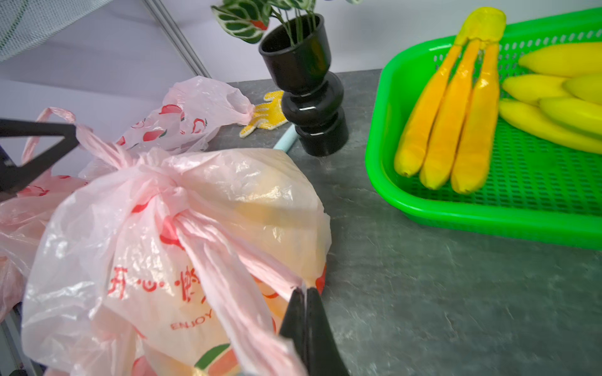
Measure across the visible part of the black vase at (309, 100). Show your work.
Actual size ≈ 17.4 cm
Endpoints: (294, 45), (325, 155)
Apparent size = √((325 - 294)² + (155 - 45)²) = 114 px
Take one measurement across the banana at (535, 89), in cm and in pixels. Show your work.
Actual size ≈ 3.5 cm
Endpoints: (533, 74), (538, 103)
Apparent size = √((538 - 533)² + (103 - 74)²) = 29 px
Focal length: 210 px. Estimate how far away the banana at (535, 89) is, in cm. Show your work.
Depth = focal length · actual size / apparent size = 210 · 3.5 / 29 = 25.3 cm
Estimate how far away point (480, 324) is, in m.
0.201
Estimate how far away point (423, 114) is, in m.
0.302
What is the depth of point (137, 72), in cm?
60.0
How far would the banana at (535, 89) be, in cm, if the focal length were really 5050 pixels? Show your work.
Depth = focal length · actual size / apparent size = 5050 · 3.5 / 29 = 609.5 cm
